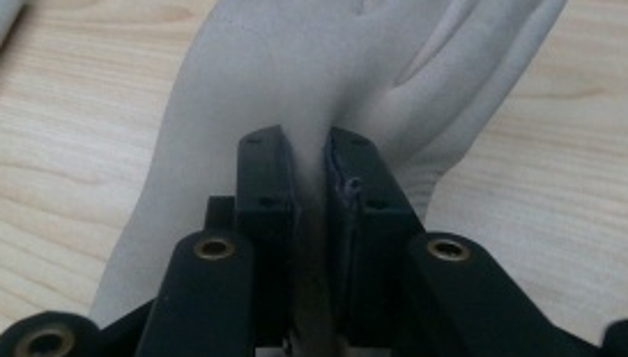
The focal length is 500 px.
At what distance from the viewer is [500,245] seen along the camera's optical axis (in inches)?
7.38

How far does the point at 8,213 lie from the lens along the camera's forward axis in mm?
182

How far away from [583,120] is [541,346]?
18.3 centimetres

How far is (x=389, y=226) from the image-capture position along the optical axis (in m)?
0.077

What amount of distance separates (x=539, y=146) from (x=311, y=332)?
15.4 centimetres

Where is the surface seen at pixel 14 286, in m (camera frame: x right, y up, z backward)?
(-0.107, -0.039, -0.170)

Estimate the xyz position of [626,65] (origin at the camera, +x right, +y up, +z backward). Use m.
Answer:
(0.133, 0.049, -0.229)

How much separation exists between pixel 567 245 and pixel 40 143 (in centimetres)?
20.6

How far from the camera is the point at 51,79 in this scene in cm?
21.1

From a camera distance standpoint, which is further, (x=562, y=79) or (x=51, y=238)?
(x=562, y=79)

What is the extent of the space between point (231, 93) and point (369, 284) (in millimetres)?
51

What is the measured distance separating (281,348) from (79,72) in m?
0.182

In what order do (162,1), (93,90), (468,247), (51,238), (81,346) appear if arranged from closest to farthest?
(81,346) < (468,247) < (51,238) < (93,90) < (162,1)

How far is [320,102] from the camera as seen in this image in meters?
0.103

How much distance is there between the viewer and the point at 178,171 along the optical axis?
0.345 feet

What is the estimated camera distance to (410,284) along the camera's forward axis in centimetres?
7.2

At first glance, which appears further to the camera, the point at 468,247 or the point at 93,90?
the point at 93,90

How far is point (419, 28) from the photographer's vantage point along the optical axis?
0.391 feet

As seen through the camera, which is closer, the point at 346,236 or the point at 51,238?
the point at 346,236

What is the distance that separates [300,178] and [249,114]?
19 mm

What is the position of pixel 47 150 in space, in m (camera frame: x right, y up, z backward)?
(-0.111, 0.011, -0.195)

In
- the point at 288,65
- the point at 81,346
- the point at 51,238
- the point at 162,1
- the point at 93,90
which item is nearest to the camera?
the point at 81,346

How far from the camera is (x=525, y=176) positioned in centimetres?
20.1
